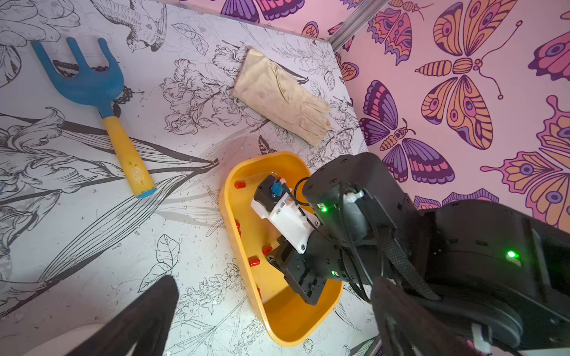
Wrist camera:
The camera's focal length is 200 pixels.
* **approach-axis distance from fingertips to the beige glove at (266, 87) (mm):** 399
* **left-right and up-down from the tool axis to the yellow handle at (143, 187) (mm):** 164 left / 37 down
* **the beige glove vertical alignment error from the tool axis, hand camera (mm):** 52 up
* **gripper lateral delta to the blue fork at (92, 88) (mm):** 227 left
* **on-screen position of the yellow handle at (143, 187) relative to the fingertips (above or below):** above
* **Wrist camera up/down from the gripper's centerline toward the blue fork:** up
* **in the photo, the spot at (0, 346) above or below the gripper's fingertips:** below
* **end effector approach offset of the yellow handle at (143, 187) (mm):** 153
